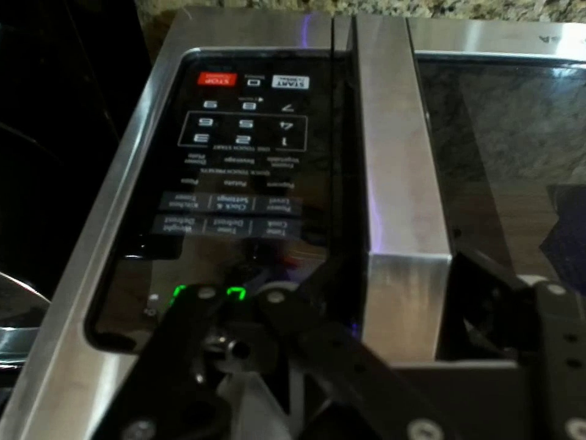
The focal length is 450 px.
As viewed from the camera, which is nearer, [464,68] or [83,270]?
[83,270]

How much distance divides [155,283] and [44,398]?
4.8 cm

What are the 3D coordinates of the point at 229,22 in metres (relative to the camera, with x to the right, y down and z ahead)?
(-0.038, -0.119, 0.274)

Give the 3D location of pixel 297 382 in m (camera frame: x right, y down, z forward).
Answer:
(0.001, 0.037, 0.101)

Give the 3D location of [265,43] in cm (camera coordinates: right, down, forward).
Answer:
(-1.5, -10.1, 25.8)

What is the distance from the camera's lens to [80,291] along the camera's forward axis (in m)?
0.161

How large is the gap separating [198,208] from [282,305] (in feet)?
0.281

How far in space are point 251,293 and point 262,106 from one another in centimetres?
10.6

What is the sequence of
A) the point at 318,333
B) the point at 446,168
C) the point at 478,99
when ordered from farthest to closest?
1. the point at 478,99
2. the point at 446,168
3. the point at 318,333

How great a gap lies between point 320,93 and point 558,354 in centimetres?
18.0

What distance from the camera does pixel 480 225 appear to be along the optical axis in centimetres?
19.0

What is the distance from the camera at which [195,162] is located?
0.204 meters

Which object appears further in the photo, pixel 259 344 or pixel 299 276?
pixel 299 276

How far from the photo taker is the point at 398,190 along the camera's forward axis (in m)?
0.139

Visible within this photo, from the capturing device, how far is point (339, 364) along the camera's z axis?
87mm

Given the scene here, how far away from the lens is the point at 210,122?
22.1cm

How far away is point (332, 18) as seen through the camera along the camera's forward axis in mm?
280

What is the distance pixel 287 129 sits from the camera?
21.9 cm

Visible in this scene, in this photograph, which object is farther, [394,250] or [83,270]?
[83,270]

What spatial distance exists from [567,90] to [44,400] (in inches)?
11.10

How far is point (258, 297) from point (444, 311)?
55 millimetres

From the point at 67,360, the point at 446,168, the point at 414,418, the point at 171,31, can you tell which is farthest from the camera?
the point at 171,31

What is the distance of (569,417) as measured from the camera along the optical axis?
70 millimetres
